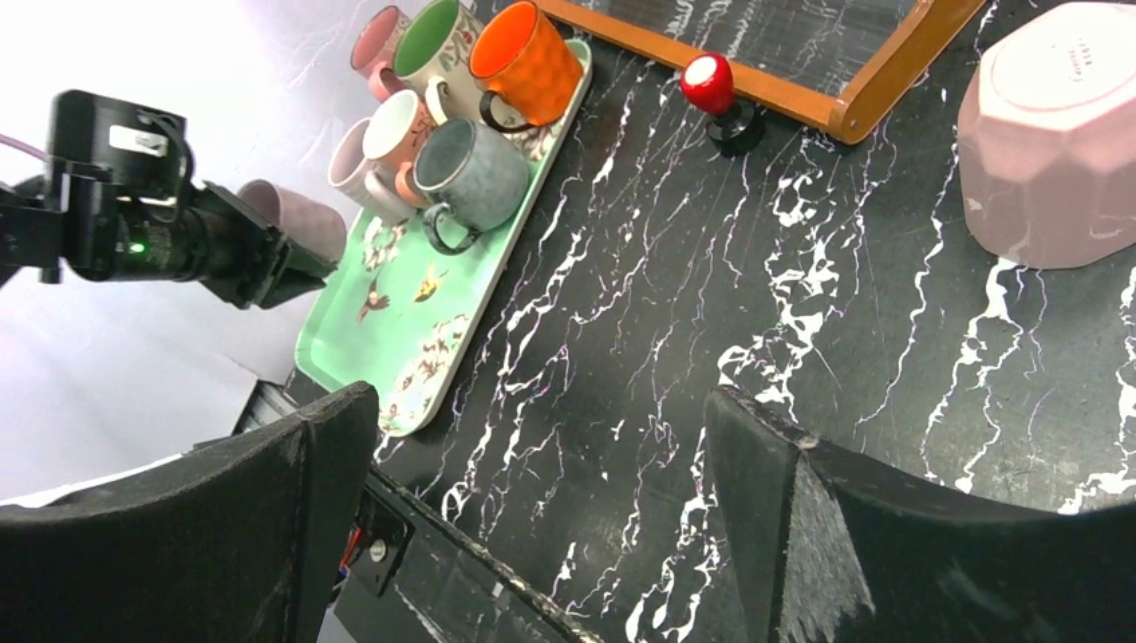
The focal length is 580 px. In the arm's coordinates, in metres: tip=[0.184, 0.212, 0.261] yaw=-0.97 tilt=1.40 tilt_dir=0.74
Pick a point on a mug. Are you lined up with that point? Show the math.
Mug: at (470, 168)
Going straight down, the gripper lands at: (820, 517)
Gap right in the image ≈ -0.212 m
Gap up in the image ≈ 0.310 m
Image right, in the arm's axes = (cos(yaw), sin(yaw)) = (cos(-0.97), sin(-0.97)) = (0.565, -0.825)
Image up, in the arm's axes = (-sin(yaw), cos(yaw)) = (0.825, 0.565)
Move = gap right × image right + gap up × image up = -0.212 × (0.565, -0.825) + 0.310 × (0.825, 0.565) = (0.136, 0.350) m
Goal = tip + move = (0.184, 0.212) + (0.136, 0.350) = (0.320, 0.562) m
Length of the move = √(0.136² + 0.350²) = 0.375 m
Lined up (within 0.02 m)? 0.375 ≥ 0.02, so no
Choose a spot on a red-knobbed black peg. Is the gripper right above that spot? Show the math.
Red-knobbed black peg: at (736, 126)
Going straight down, the gripper lands at: (820, 517)
Gap right in the image ≈ 0.003 m
Gap up in the image ≈ 0.279 m
Image right, in the arm's axes = (cos(yaw), sin(yaw)) = (cos(-0.97), sin(-0.97)) = (0.565, -0.825)
Image up, in the arm's axes = (-sin(yaw), cos(yaw)) = (0.825, 0.565)
Move = gap right × image right + gap up × image up = 0.003 × (0.565, -0.825) + 0.279 × (0.825, 0.565) = (0.232, 0.155) m
Goal = tip + move = (0.184, 0.212) + (0.232, 0.155) = (0.416, 0.367) m
Length of the move = √(0.232² + 0.155²) = 0.279 m
Lined up (within 0.02 m)? 0.279 ≥ 0.02, so no
